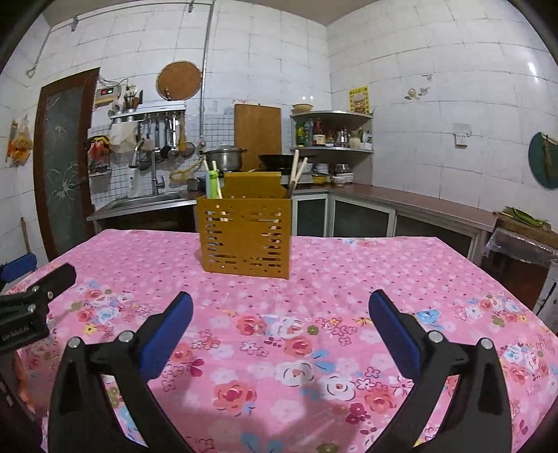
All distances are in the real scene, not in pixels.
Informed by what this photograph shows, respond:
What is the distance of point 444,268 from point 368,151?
1.585m

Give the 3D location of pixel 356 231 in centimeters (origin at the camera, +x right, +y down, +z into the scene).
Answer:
(50.1, 1.5, 134.8)

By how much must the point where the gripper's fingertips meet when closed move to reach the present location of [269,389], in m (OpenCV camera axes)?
(-0.011, 0.107, 0.024)

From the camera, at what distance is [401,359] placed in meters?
0.064

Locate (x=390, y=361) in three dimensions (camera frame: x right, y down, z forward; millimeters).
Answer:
(115, 138, 170)

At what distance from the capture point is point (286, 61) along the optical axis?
1634mm

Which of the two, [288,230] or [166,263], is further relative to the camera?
[166,263]

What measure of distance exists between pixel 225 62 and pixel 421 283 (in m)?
1.984

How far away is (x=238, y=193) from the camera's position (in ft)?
1.291

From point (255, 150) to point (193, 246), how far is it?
1442mm

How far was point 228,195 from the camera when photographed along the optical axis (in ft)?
1.298

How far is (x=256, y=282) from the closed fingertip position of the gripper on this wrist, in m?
0.213

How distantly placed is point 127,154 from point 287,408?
1.749m

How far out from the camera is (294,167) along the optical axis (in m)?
0.374

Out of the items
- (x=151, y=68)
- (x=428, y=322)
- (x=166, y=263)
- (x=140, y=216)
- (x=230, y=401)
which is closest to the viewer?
(x=230, y=401)

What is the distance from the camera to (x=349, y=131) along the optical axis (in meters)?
1.769

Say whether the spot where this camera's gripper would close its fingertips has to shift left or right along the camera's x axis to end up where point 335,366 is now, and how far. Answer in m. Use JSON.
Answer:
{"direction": "right", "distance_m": 0.054}

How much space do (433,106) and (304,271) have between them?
163.5cm

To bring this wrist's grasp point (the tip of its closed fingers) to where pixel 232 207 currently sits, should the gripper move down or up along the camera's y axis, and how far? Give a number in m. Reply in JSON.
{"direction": "up", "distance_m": 0.069}

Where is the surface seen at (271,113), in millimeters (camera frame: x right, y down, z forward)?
(-75, -1014, 1700)

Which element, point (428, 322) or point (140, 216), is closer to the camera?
point (428, 322)

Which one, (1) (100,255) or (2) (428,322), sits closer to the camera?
(2) (428,322)

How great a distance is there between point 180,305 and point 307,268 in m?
0.303

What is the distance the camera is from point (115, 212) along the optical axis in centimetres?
85.7

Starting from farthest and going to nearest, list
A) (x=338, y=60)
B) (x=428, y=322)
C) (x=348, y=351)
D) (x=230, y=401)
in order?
(x=338, y=60)
(x=428, y=322)
(x=348, y=351)
(x=230, y=401)

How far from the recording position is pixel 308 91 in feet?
6.009

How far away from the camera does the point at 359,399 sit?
134mm
